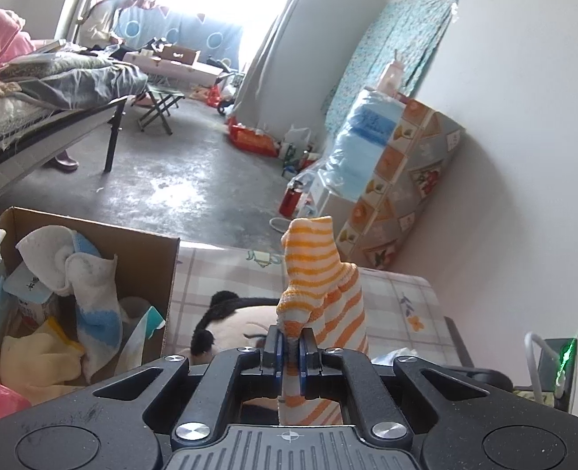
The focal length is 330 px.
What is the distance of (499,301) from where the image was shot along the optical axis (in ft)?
2.11

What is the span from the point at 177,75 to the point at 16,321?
8.134ft

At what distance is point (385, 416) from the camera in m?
0.06

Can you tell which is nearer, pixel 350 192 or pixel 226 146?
pixel 350 192

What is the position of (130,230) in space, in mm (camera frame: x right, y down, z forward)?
(-167, -7, 326)

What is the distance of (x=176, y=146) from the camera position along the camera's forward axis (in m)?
2.03

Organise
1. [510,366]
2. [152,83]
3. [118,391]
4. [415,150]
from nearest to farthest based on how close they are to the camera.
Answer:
[118,391], [510,366], [415,150], [152,83]

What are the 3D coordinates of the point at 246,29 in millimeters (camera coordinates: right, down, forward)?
(-485, -2328, 3227)

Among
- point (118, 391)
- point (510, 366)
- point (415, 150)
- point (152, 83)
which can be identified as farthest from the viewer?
point (152, 83)

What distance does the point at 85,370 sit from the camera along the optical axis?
0.869 ft

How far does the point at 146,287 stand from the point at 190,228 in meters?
1.01

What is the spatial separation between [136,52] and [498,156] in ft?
8.51

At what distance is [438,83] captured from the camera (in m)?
1.14

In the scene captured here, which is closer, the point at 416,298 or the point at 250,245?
the point at 416,298

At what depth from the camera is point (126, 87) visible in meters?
1.07

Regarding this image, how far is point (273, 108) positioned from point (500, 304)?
7.634 ft

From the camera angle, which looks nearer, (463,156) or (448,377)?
(448,377)

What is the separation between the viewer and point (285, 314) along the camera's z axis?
0.432ft

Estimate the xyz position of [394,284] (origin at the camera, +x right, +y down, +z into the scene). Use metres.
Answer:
(0.204, 0.094, 0.614)

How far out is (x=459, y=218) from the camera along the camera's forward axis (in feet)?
2.83

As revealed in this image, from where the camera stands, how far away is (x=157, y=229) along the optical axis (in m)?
1.24

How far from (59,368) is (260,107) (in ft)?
8.48

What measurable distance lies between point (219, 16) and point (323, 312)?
158.20 inches
